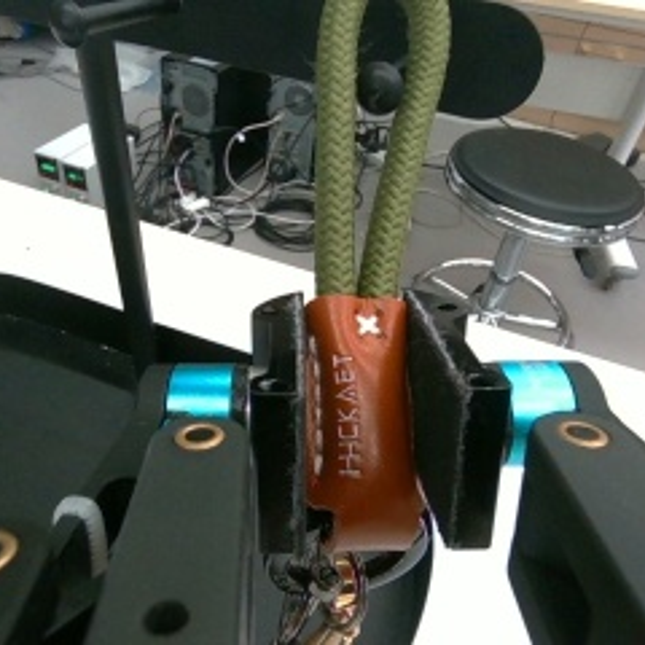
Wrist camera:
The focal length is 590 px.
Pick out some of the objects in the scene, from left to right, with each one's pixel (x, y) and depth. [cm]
white power supply box: [49, 157]; 143.0 cm
black round stool: [530, 184]; 89.5 cm

